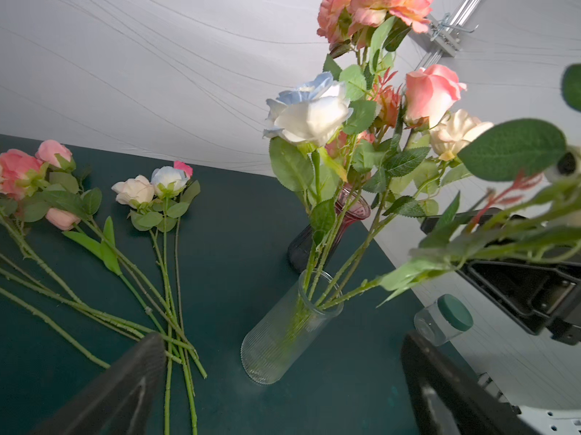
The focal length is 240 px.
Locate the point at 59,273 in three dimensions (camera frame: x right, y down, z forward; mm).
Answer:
(-356, 81, 362)

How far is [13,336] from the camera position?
0.975 feet

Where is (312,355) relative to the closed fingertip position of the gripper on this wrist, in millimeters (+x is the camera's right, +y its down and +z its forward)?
(44, 199, 380)

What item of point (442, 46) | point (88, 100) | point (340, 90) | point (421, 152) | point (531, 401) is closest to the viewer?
point (340, 90)

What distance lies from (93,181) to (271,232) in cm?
41.6

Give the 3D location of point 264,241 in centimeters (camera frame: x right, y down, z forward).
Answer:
(-6.7, 5.7, 62.3)

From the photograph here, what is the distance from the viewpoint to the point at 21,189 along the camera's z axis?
388 mm

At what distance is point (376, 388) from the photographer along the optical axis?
49.6 centimetres

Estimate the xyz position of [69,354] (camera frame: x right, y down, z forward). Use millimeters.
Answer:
(-289, 167, 311)

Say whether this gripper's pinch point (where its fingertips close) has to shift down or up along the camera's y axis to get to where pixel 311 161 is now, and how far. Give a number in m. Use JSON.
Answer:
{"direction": "up", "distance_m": 0.100}

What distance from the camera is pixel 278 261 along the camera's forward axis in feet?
1.969

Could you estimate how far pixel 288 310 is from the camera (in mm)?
335

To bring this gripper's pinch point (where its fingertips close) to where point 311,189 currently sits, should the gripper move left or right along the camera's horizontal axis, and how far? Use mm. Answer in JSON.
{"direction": "right", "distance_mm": 25}

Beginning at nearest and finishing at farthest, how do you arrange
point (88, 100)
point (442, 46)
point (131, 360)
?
point (131, 360), point (88, 100), point (442, 46)

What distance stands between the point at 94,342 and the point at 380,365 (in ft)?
1.712

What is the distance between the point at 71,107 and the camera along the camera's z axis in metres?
0.507

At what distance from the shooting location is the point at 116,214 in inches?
18.62

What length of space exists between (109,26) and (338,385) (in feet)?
2.532

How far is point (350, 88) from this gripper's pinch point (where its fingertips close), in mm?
228

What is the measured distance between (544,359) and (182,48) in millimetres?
1053

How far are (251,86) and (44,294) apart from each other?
1.885 ft

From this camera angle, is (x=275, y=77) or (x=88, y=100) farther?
(x=275, y=77)

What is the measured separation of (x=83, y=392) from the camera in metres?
0.065

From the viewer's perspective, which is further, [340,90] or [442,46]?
[442,46]

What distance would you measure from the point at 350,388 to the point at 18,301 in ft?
1.762

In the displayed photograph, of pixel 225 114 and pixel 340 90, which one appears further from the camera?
pixel 225 114

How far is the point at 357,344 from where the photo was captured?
546 mm
